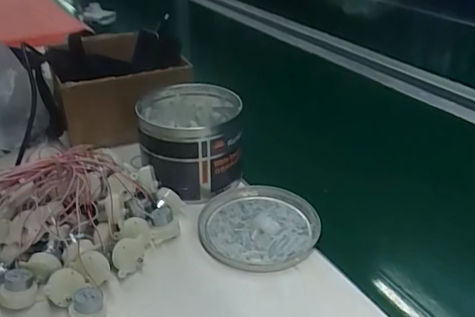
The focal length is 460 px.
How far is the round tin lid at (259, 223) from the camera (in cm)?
51.1
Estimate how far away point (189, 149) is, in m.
0.533
